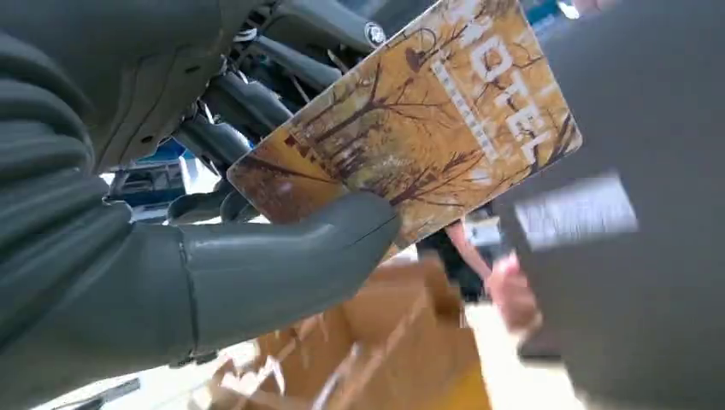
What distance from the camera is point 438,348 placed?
0.25 m

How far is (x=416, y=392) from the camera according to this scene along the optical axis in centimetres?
23.5

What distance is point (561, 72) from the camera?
0.21 metres

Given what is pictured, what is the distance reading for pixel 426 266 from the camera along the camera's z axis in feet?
0.89

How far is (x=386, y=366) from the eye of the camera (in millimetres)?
223
